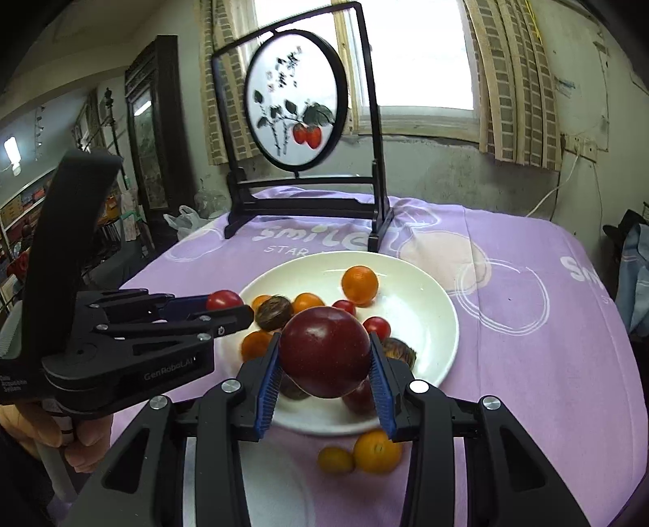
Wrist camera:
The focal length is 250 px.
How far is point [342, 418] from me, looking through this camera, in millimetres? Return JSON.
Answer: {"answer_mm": 185}
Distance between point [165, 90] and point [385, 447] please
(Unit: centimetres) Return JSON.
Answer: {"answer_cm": 182.2}
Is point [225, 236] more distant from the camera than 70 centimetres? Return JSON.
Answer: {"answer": false}
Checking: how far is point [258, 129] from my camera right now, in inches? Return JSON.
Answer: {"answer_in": 18.9}
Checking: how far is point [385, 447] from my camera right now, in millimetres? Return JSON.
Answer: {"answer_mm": 140}
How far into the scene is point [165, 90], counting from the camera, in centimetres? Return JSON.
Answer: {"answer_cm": 96.3}
